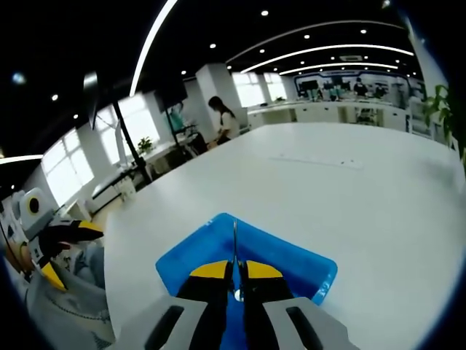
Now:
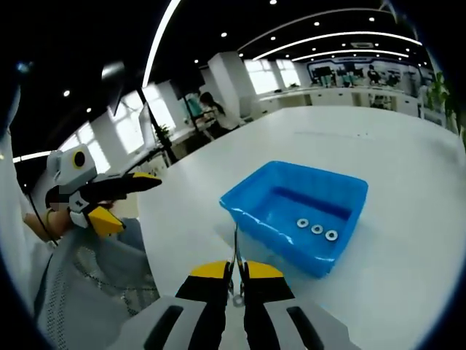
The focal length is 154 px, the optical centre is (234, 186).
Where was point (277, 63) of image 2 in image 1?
[265, 76]
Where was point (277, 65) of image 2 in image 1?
[265, 79]
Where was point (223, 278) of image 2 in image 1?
on the gripper
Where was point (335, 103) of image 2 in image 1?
[320, 118]
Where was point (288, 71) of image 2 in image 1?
[275, 85]
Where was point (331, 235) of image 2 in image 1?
hidden
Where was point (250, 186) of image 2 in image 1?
[195, 244]
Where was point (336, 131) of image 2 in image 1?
[317, 157]
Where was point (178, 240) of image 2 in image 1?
[131, 285]
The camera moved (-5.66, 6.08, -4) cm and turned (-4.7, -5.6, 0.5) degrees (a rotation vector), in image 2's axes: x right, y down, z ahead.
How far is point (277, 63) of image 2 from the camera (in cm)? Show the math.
In image 1: (265, 76)
Lens distortion: too large to triangulate
Estimated depth ≈ 424.4 cm
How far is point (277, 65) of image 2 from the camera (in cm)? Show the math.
In image 1: (265, 79)
Lens distortion: too large to triangulate
Estimated depth ≈ 439.9 cm
